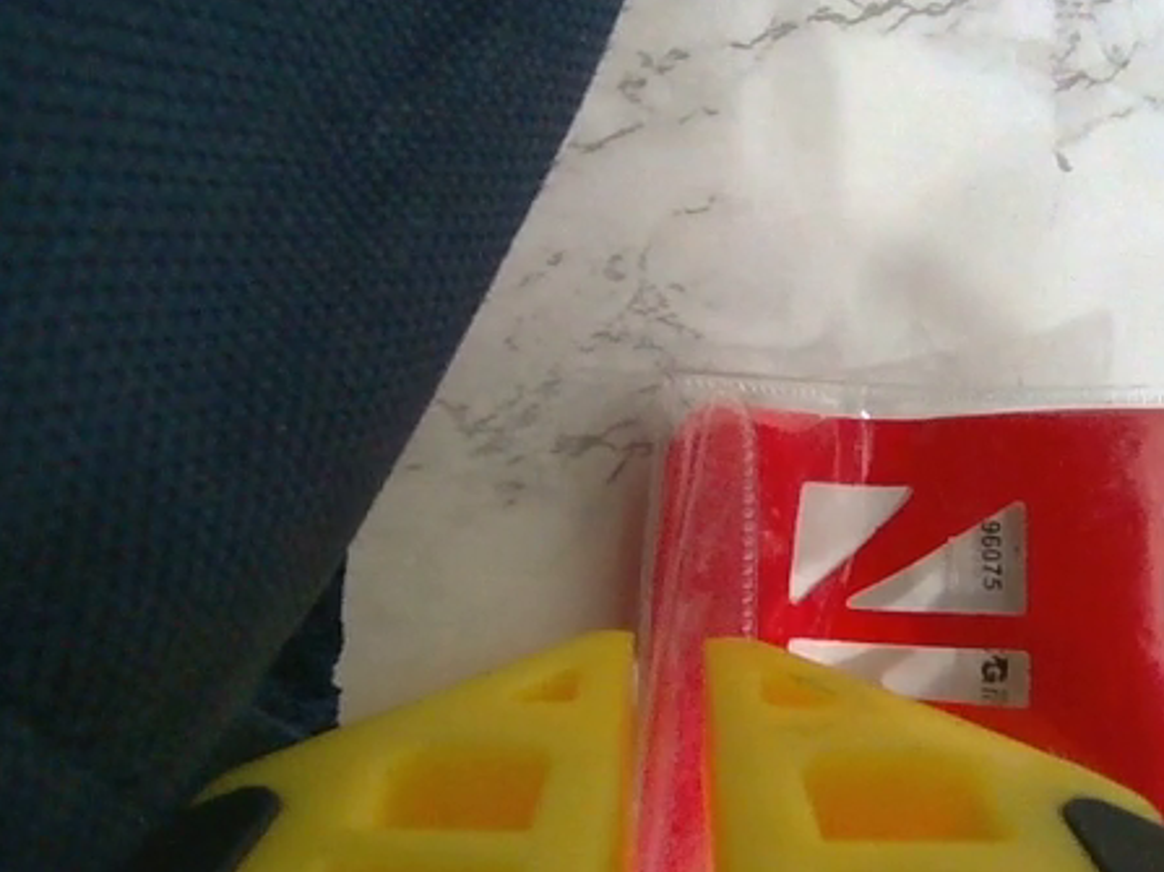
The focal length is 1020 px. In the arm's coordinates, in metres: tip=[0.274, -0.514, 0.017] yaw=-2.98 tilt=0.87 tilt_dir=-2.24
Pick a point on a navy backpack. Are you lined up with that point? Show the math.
Navy backpack: pixel (170, 274)
Going straight down, the gripper lands at: (656, 685)
Gap right in the image ≈ -0.047 m
Gap up in the image ≈ 0.034 m
Image right, in the arm's axes = (cos(yaw), sin(yaw)) = (cos(-2.98), sin(-2.98)) = (-0.987, -0.161)
Image up, in the arm's axes = (-sin(yaw), cos(yaw)) = (0.161, -0.987)
Move = gap right × image right + gap up × image up = -0.047 × (-0.987, -0.161) + 0.034 × (0.161, -0.987) = (0.052, -0.026) m
New position = tip + move = (0.274, -0.514) + (0.052, -0.026) = (0.326, -0.540) m
Distance to move = √(0.052² + (-0.026)²) = 0.058 m
Lined up (within 0.02 m)? 0.058 ≥ 0.02, so no
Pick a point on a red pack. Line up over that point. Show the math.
Red pack: pixel (1081, 613)
Going straight down, the gripper lands at: (656, 685)
Gap right in the image ≈ 0.035 m
Gap up in the image ≈ 0.006 m
Image right, in the arm's axes = (cos(yaw), sin(yaw)) = (cos(-2.98), sin(-2.98)) = (-0.987, -0.161)
Image up, in the arm's axes = (-sin(yaw), cos(yaw)) = (0.161, -0.987)
Move = gap right × image right + gap up × image up = 0.035 × (-0.987, -0.161) + 0.006 × (0.161, -0.987) = (-0.034, -0.012) m
New position = tip + move = (0.274, -0.514) + (-0.034, -0.012) = (0.240, -0.526) m
Distance to move = √((-0.034)² + (-0.012)²) = 0.036 m
Lined up already (within 0.02 m)? 0.036 ≥ 0.02, so no
